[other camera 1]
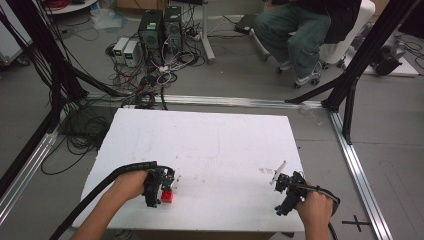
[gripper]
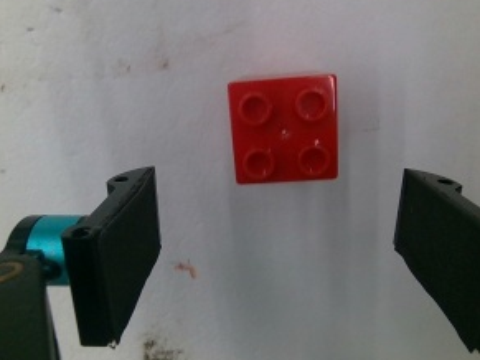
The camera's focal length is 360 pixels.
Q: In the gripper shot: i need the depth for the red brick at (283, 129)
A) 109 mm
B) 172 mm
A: A
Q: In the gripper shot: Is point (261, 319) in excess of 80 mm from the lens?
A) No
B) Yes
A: B
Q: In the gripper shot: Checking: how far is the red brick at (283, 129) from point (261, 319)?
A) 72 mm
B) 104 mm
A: B
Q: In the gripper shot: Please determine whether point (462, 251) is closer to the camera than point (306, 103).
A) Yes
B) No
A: A
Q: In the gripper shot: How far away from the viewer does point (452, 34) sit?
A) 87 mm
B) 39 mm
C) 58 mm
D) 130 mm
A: D
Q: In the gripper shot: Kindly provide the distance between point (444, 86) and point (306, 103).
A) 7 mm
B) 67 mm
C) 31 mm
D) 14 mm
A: B
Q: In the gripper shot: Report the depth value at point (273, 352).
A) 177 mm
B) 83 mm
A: A
